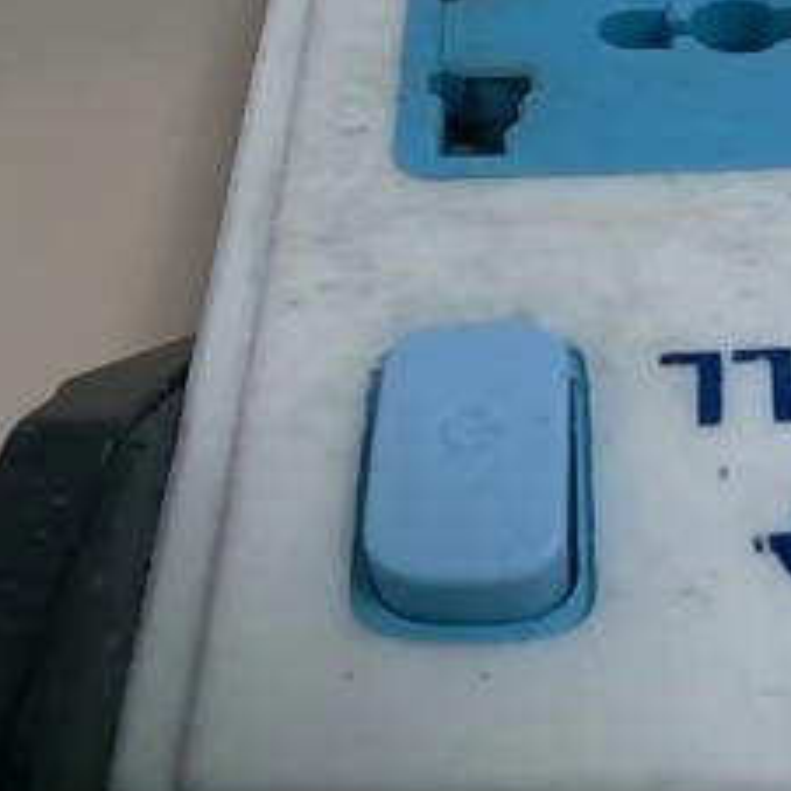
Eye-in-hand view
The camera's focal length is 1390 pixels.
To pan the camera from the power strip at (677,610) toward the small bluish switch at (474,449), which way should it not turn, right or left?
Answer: right
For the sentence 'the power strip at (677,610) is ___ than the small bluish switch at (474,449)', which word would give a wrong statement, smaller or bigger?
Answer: smaller
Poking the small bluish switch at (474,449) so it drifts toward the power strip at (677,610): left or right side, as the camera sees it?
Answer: left
